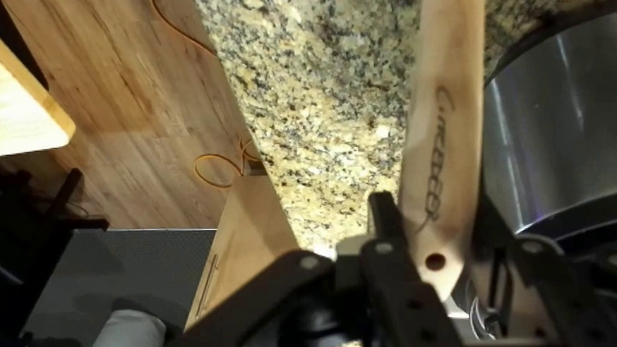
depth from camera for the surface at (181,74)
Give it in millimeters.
Somewhere near 1666 mm.

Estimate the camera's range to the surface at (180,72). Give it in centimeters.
166.7 cm, roughly.

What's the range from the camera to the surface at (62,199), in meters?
It's roughly 2.165 m from the lens.

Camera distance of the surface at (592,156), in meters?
Estimated at 0.263 m.

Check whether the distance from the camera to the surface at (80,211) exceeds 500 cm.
no

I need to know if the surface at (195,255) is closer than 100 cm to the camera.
no

